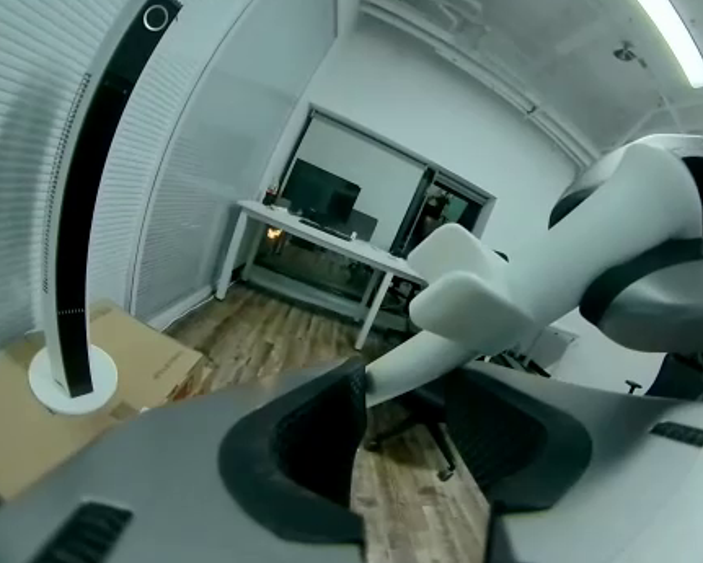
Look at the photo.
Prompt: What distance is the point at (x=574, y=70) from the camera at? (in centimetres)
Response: Looks like 134.7 centimetres.

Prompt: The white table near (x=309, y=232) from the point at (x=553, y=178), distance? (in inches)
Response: approx 120.0 inches

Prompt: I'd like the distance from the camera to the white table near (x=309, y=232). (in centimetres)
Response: Depth: 175.2 centimetres.

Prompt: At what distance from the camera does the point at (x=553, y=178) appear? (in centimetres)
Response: 227.1 centimetres.

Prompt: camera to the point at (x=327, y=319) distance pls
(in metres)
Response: The camera is 2.383 metres from the point at (x=327, y=319).

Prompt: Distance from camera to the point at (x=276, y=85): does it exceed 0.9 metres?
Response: yes

